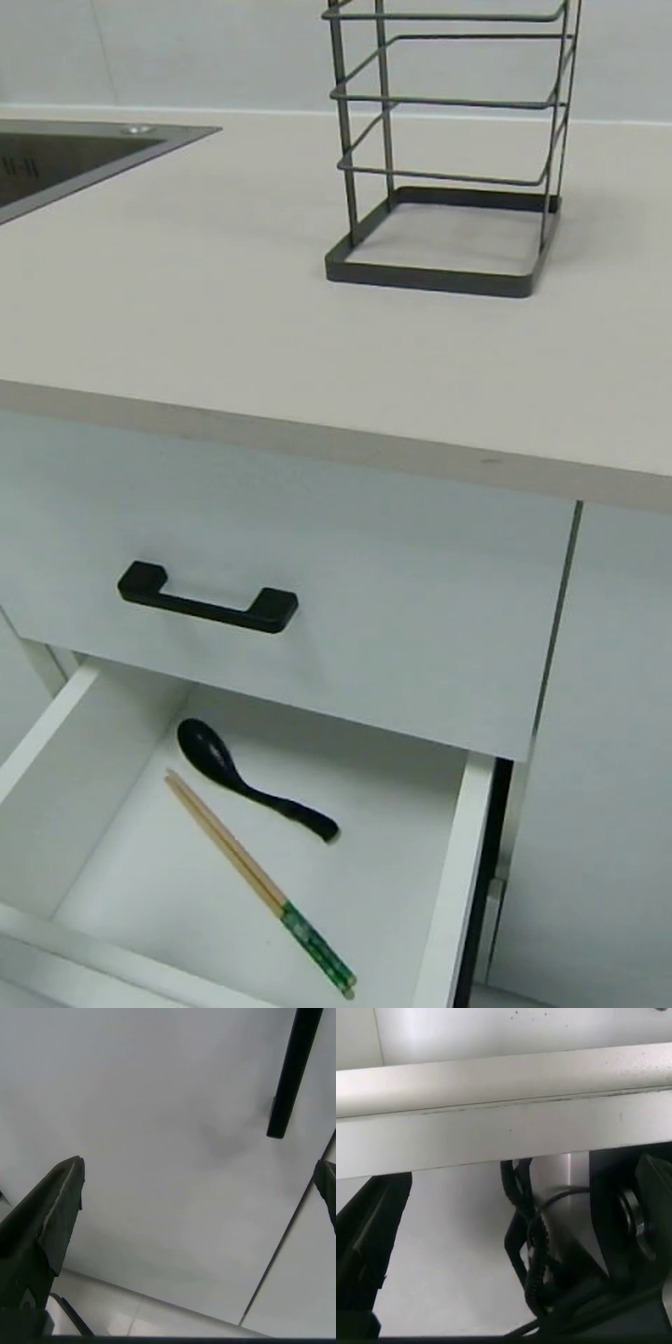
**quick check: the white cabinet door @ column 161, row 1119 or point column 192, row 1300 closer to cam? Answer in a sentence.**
It's the white cabinet door @ column 161, row 1119.

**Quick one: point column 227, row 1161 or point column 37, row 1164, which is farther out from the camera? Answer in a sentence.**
It's point column 37, row 1164.

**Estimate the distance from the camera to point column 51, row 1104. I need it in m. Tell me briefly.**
About 0.284m from the camera.

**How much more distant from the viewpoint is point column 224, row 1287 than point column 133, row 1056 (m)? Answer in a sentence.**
Point column 224, row 1287 is 0.242m farther back.

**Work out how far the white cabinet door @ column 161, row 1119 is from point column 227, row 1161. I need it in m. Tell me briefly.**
0.068m

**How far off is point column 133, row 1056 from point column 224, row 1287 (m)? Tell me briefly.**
~0.366m

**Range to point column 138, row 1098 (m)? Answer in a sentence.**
I'd estimate 0.244m.

